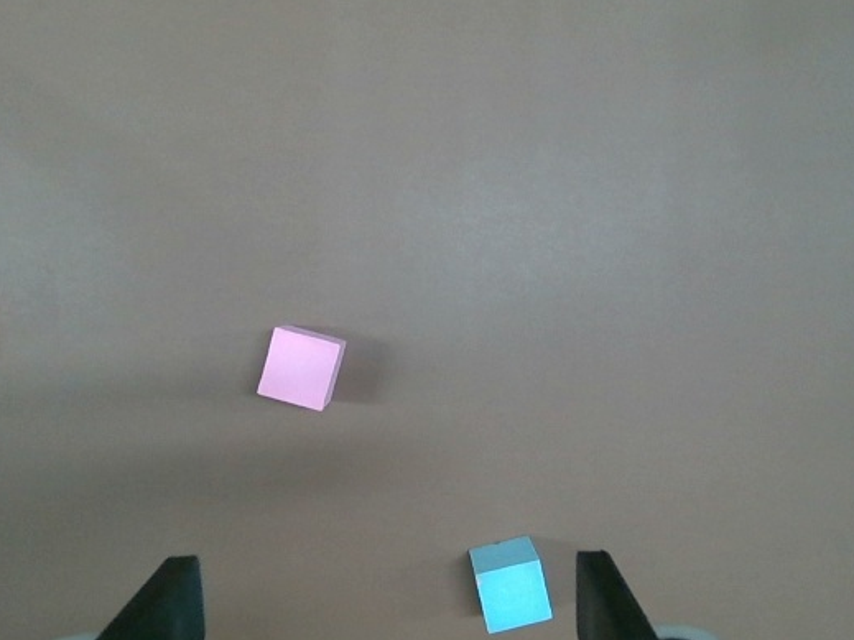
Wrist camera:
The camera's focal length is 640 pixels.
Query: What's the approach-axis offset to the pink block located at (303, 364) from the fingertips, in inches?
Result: Around 15.5 inches.
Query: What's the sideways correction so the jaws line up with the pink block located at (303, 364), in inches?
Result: 3.9 inches to the left.
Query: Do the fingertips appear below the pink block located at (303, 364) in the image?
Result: Yes.
